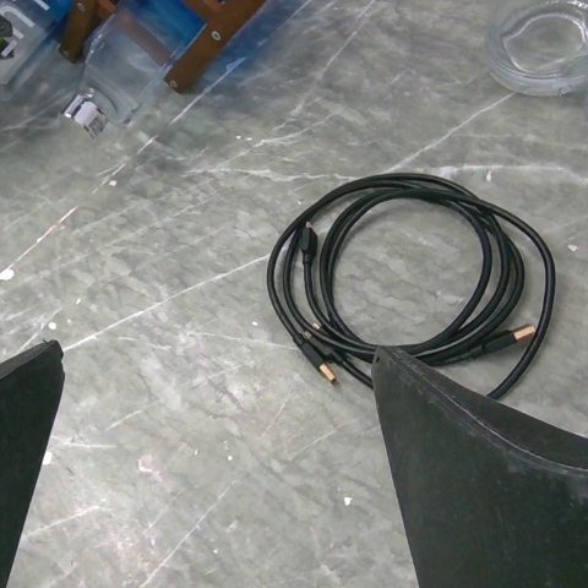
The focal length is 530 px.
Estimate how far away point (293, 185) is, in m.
0.432
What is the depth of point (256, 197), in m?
0.437
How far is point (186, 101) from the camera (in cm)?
51.0
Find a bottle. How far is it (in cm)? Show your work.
Position in the image: (143, 37)
Edges: (92, 37), (158, 85)
Size in pixels = sqrt((158 - 92)^2 + (85 - 37)^2) = 82 px
Actual size ≈ 6.2 cm
Distance from the camera = focal length * actual size / size in pixels = 530 * 6.2 / 82 = 40.1 cm
